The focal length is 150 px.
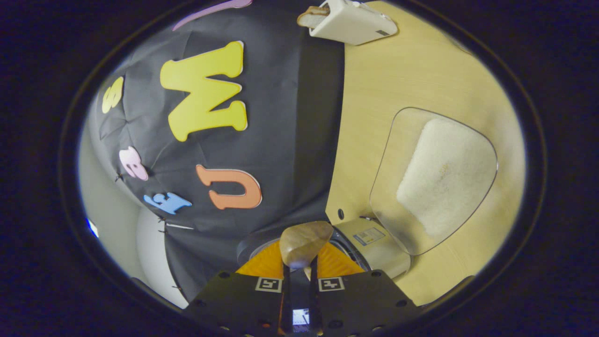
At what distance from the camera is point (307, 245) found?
0.298ft

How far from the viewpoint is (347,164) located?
1.908 feet

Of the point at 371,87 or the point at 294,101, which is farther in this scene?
the point at 294,101

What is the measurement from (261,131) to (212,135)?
184 millimetres

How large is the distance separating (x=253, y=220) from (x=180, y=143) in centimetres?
65.7

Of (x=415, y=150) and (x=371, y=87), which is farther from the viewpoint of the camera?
(x=371, y=87)

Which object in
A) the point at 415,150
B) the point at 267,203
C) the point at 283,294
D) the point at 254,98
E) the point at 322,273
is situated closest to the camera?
the point at 283,294

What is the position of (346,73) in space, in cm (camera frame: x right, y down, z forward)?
(18.1, -43.6, 39.1)

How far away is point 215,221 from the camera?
2.798 feet

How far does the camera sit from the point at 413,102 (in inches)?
8.67

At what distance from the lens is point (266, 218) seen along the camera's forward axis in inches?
36.16

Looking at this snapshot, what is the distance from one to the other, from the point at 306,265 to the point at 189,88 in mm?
568

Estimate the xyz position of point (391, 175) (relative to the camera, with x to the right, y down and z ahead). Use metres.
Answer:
(0.264, -0.022, 0.363)

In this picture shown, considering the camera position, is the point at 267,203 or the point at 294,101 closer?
the point at 294,101

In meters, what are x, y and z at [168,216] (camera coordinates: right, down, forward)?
(-0.869, 0.259, 0.748)

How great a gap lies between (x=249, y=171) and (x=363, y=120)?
1.631 feet

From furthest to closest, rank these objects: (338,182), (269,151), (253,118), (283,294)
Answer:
(338,182) > (269,151) > (253,118) > (283,294)

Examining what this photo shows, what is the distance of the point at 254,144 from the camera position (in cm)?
55.0

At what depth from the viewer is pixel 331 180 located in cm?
81.0

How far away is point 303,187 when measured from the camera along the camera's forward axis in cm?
79.5

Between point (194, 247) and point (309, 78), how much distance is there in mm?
1311

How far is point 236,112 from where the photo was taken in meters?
0.434

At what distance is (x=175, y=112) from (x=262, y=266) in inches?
22.70
